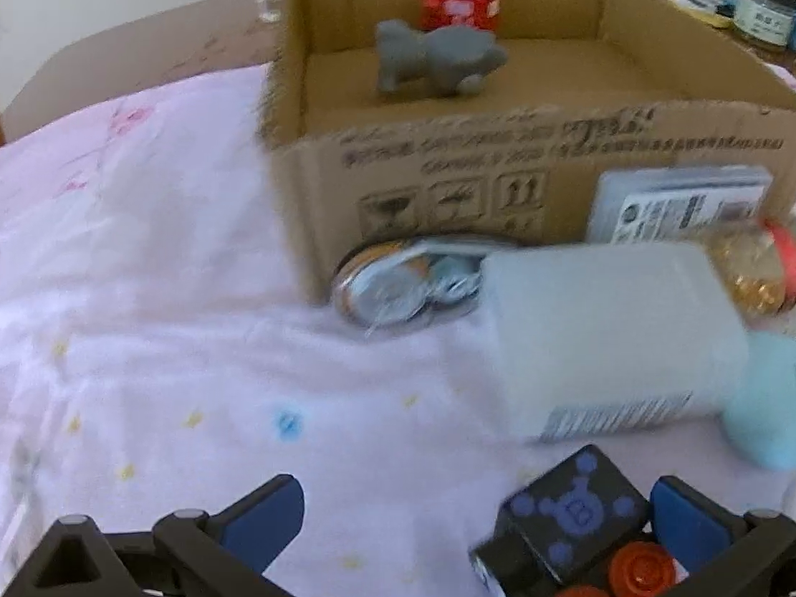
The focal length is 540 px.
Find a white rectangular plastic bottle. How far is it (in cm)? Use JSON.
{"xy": [608, 336], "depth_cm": 16.1}
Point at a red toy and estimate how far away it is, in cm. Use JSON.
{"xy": [473, 6], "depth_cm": 29.7}
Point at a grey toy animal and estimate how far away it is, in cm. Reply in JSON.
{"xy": [456, 55], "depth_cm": 25.2}
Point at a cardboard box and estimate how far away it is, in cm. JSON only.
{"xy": [612, 77], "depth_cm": 32.7}
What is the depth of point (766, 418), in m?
0.170
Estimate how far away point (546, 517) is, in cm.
13.5
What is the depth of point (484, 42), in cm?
25.5
